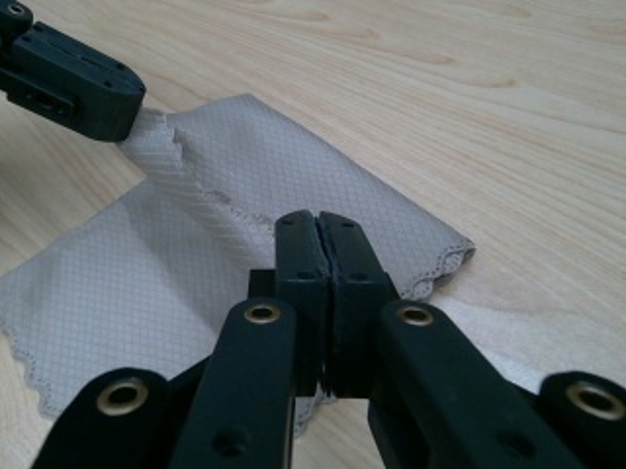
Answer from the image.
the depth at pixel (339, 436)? About 12.8 cm from the camera.
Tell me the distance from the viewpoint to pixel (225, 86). Somewhere near 23.3 cm.
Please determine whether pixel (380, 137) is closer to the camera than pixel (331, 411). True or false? False
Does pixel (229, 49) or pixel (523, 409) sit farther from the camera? I think pixel (229, 49).
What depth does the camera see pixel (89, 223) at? Somewhere near 18.1 cm.
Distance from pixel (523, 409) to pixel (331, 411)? Best guess: 8.7 cm.
